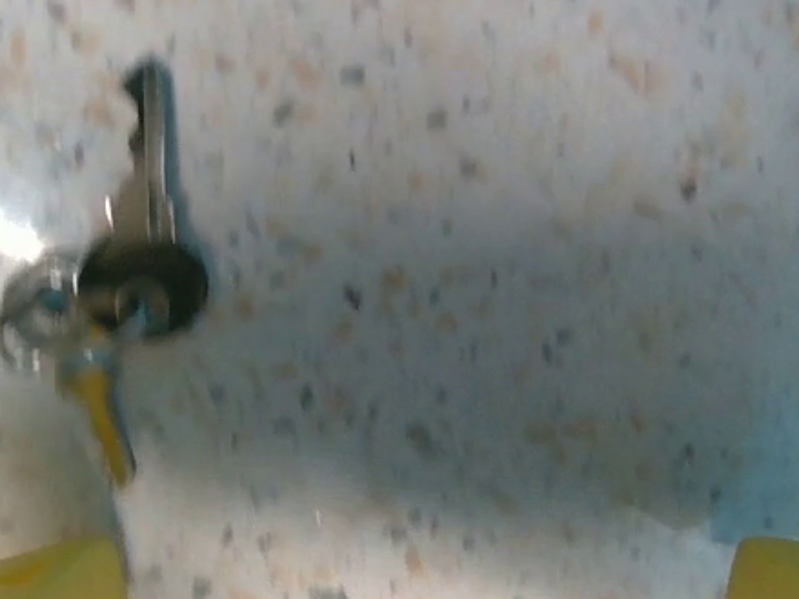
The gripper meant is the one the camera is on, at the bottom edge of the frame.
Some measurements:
Along the approach vector, what's the offset from the TCP to the key at [139, 266]?
Answer:
0.6 cm
In the wrist camera, up or down from the end effector centerline, how far is the key at [139, 266]?
Answer:
up by 4.1 cm
Could you tell me how far to the left or right the key at [139, 266] is from the fingers?
Answer:
left by 3.2 cm
